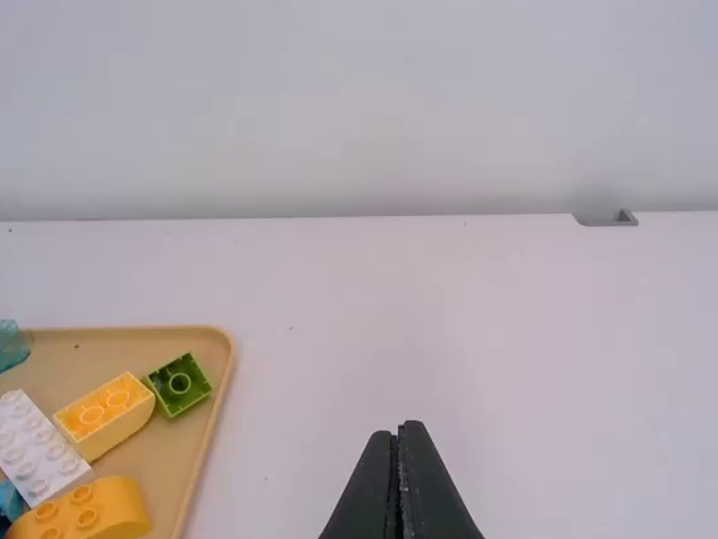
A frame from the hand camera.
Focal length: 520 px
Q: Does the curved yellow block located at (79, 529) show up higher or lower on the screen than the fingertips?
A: In the photo, the curved yellow block located at (79, 529) appears lower than the fingertips.
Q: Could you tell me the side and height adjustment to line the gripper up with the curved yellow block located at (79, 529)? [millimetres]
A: Depth aside, aligning with the curved yellow block located at (79, 529) needs a move of 152 millimetres to the left and 149 millimetres down.
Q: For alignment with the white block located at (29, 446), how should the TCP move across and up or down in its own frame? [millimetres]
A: The sideways and vertical offset from the gripper's axis to the white block located at (29, 446) is 213 millimetres to the left and 151 millimetres down.
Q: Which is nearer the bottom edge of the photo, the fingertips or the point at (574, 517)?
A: The point at (574, 517) is closer to the bottom edge than the fingertips.
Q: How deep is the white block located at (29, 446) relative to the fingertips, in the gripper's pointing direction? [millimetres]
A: Depth-wise, along the approach, the white block located at (29, 446) lies in front of the fingers by 151 millimetres.
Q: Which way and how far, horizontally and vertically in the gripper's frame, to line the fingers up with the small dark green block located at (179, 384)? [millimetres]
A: In the gripper's own frame, pointing the fingers straight at the small dark green block located at (179, 384) calls for a shift of 142 millimetres to the left and 146 millimetres down.
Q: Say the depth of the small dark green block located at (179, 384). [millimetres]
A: The z-distance from the camera to the small dark green block located at (179, 384) is 340 millimetres.
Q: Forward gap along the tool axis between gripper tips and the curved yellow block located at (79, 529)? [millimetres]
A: In the pointing direction, the distance still to close between the jaws and the curved yellow block located at (79, 529) is 95 millimetres.
